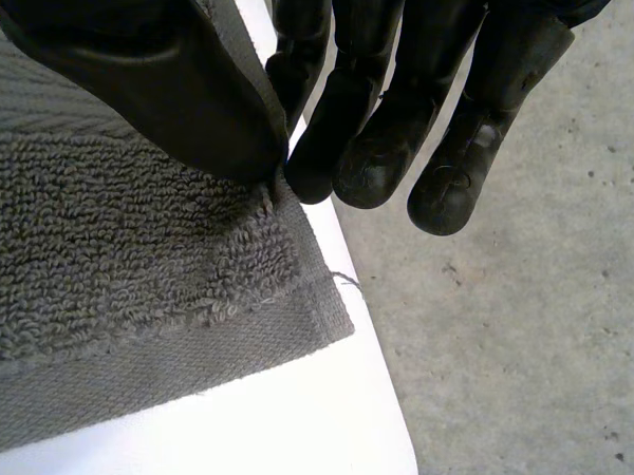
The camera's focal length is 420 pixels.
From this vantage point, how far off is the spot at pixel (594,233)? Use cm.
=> 41.0
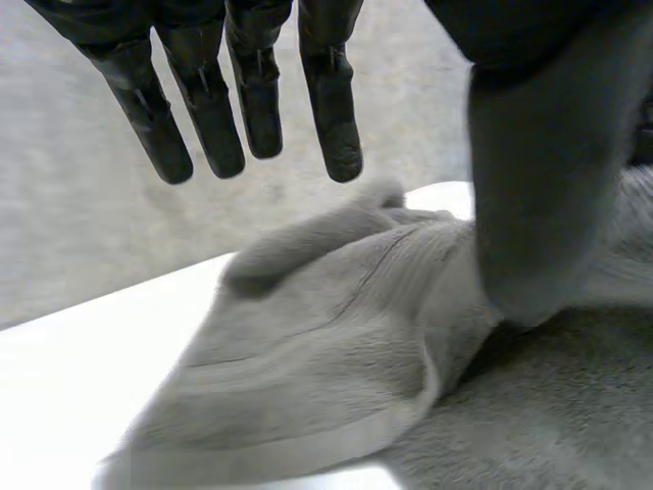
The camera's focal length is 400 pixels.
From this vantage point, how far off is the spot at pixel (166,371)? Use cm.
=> 33.4
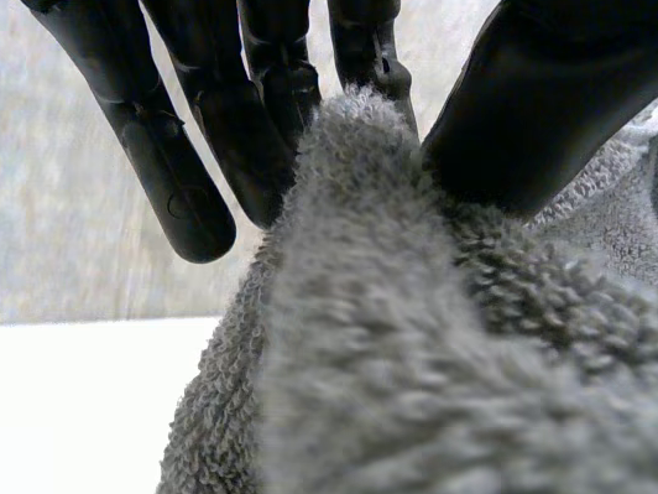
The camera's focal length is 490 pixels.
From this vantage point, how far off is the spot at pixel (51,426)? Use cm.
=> 39.9
